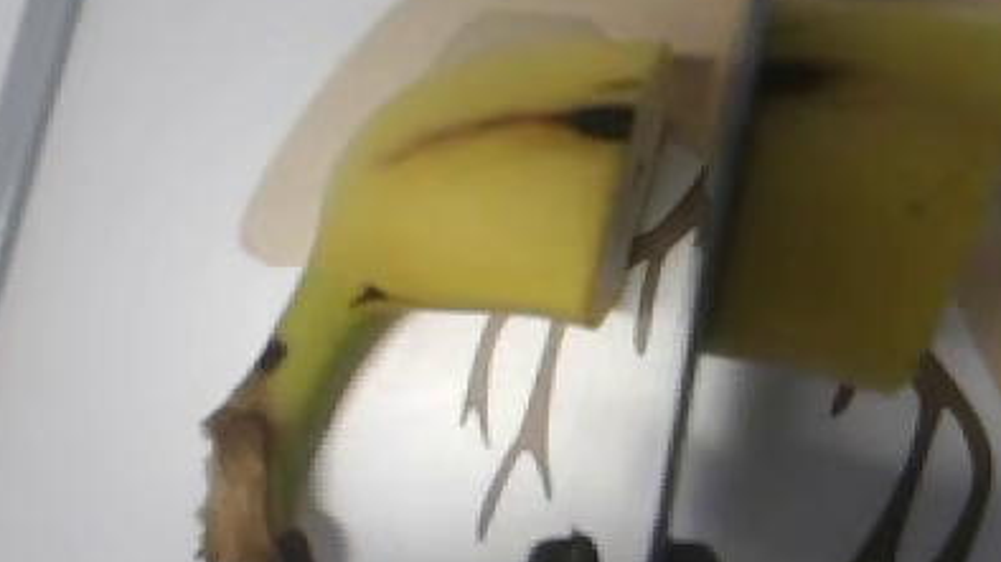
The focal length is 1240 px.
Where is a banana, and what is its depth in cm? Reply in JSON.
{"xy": [494, 184], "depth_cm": 14.0}
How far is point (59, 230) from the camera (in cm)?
17.8
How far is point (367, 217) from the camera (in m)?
0.15
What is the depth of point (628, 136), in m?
0.14
